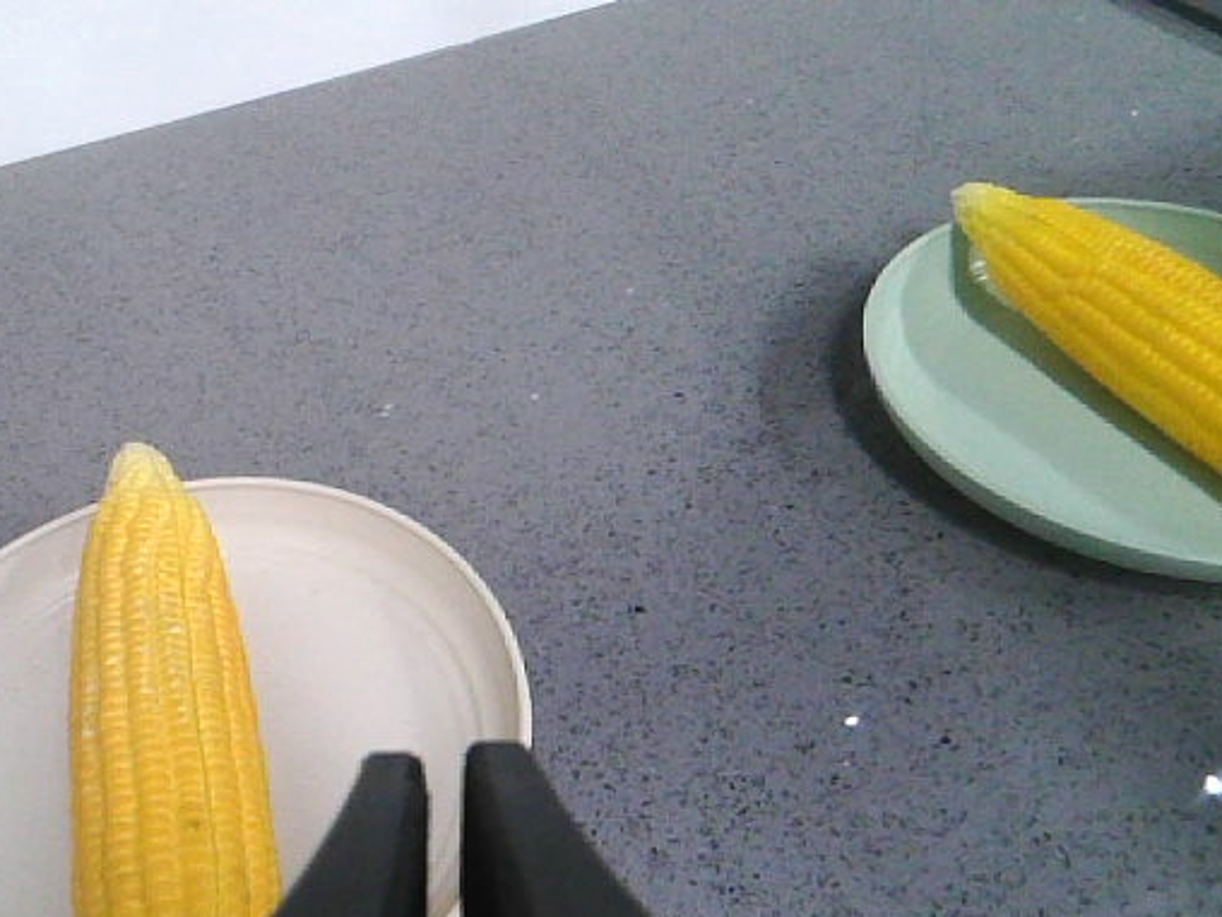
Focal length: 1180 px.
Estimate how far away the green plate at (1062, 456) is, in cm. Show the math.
Physical span ≈ 15.2 cm
Opposite edges: (876, 284), (1192, 577)
Apparent span = √((1192 - 876)² + (577 - 284)²) = 431 px
Distance = focal length · physical span / apparent span = 1180 · 15.2 / 431 = 41.6 cm
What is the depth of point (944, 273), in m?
0.464
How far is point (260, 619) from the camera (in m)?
0.377
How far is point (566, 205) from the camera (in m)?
0.547
